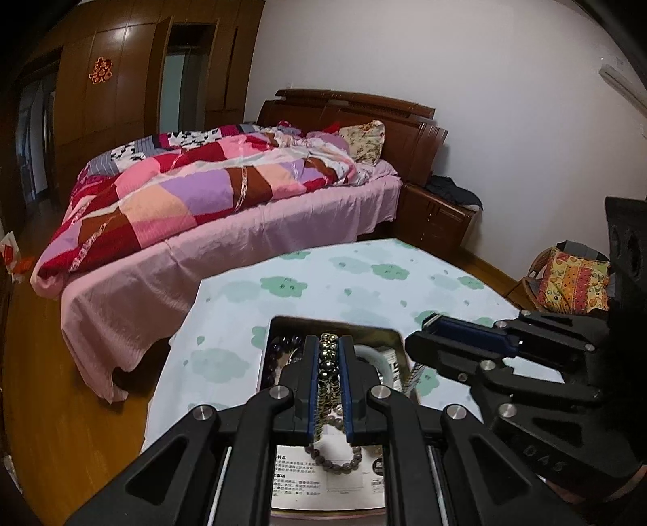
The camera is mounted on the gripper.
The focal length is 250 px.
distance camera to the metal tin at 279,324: 0.265 m.
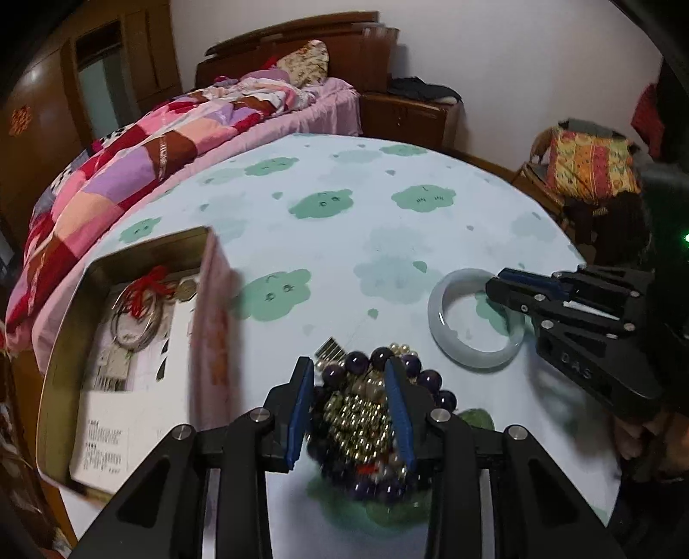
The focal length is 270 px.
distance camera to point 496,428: 0.125 m.
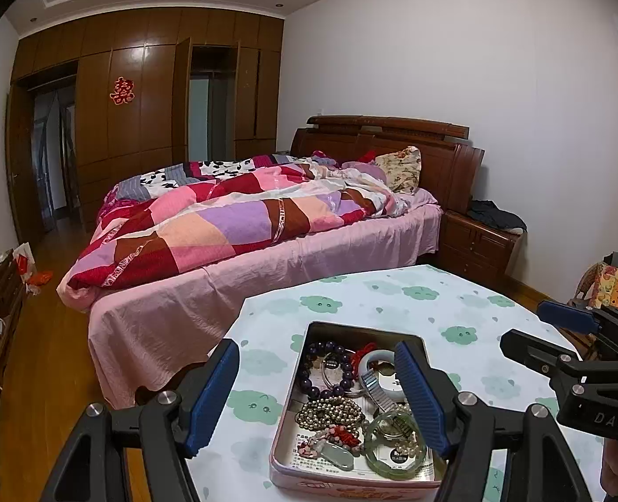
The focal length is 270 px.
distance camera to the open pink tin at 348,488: 0.148 m.
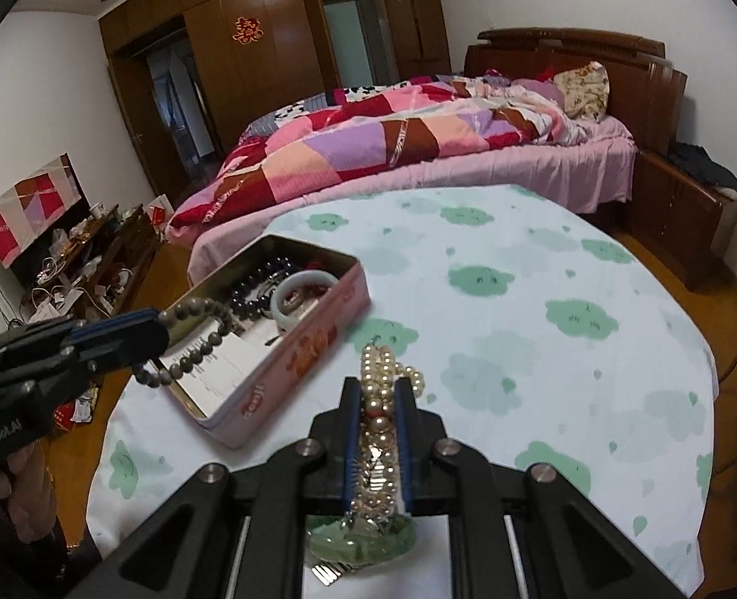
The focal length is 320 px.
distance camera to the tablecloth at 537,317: 0.249 m.
